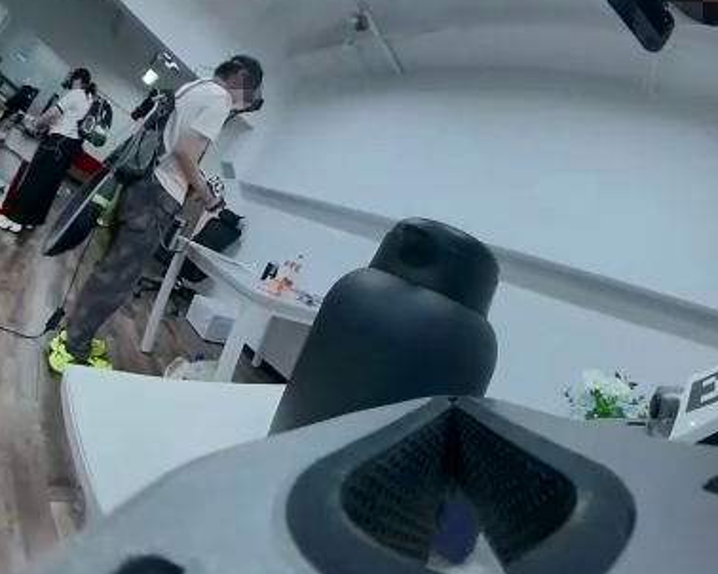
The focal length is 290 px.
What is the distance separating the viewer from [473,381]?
16.6 centimetres

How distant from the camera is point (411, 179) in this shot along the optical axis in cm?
203.9

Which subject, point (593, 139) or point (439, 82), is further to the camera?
point (439, 82)

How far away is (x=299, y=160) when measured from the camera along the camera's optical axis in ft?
9.546

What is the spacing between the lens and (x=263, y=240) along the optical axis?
2.999m

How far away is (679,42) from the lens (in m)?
0.648

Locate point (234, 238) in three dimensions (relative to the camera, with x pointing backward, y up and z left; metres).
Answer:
(-3.183, 0.502, 1.375)

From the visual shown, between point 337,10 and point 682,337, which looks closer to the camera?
point 682,337

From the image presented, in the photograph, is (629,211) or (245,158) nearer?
(629,211)

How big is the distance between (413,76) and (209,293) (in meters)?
3.087

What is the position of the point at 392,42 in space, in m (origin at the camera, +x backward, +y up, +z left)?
(-2.217, 2.329, -0.168)

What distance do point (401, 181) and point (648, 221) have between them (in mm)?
1717

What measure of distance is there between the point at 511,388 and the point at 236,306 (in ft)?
8.498

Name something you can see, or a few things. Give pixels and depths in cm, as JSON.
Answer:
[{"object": "kettle", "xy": [392, 327], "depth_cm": 16.0}]

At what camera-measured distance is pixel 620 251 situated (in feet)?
3.674

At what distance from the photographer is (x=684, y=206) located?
906 mm

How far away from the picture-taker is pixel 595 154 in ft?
4.197

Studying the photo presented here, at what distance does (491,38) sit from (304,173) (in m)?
2.097
